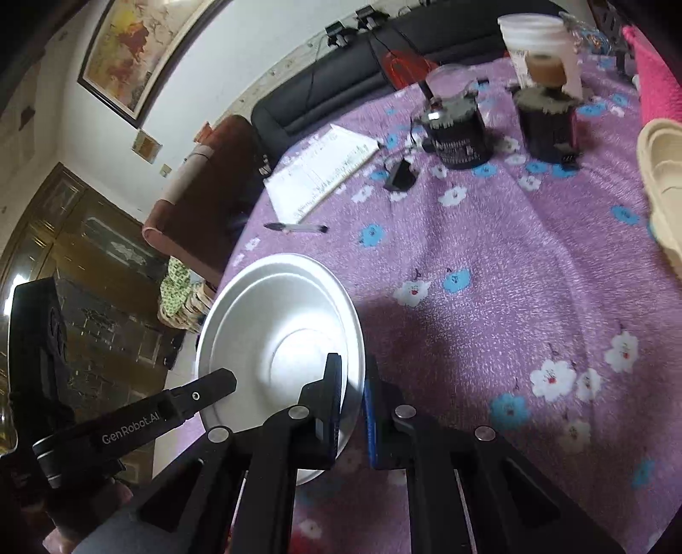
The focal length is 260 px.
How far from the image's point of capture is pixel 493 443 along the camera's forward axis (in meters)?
0.058

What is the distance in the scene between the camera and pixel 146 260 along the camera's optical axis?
244.7 cm

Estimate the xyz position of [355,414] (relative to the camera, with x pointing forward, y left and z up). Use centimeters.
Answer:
(9.8, -0.3, -4.8)

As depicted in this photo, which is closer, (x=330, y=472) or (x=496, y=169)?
(x=330, y=472)

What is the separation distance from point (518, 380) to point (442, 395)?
47 millimetres

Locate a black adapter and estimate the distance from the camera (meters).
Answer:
(401,175), 0.233 meters

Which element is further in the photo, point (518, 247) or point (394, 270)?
point (394, 270)

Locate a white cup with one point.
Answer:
(537, 43)

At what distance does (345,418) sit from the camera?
97mm

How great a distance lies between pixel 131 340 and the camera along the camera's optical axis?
85.25 inches

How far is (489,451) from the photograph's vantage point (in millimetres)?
56

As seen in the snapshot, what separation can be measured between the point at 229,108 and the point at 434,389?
1.921 metres

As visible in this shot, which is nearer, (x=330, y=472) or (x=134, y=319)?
(x=330, y=472)

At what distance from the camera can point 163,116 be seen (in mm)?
1274

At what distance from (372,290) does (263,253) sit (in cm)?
19.6

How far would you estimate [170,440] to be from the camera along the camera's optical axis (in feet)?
5.801

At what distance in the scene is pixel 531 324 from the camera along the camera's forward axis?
124 mm

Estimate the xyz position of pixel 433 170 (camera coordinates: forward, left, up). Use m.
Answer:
(0.225, -0.083, 0.119)

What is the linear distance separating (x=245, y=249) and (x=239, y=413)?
0.282 meters
